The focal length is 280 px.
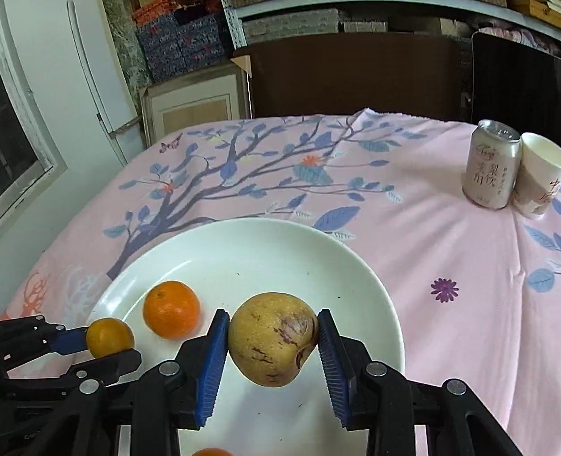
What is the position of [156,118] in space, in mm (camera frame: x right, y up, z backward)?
(-632, 573, -1240)

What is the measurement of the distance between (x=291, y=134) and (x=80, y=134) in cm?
116.9

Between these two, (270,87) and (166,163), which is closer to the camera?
(166,163)

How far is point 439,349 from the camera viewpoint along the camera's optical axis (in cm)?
16.2

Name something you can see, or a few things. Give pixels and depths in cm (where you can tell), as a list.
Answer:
- paper cup [543, 172]
- pear [272, 338]: 9.9 cm

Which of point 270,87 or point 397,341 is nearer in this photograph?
point 397,341

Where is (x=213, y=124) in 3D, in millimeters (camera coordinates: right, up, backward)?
(-151, 239, -587)

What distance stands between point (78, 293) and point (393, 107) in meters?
1.06

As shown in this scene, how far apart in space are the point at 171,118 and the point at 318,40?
2.565ft

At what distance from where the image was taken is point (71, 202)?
3.390ft

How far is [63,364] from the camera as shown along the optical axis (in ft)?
0.65

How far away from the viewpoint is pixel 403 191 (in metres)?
0.30

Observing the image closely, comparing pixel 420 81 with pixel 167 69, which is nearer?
pixel 420 81

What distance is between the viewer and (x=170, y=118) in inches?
47.69

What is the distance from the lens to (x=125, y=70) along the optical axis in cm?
112.9

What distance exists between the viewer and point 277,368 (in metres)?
0.10

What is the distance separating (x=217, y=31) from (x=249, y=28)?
0.18 meters

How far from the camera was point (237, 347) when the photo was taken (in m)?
0.10
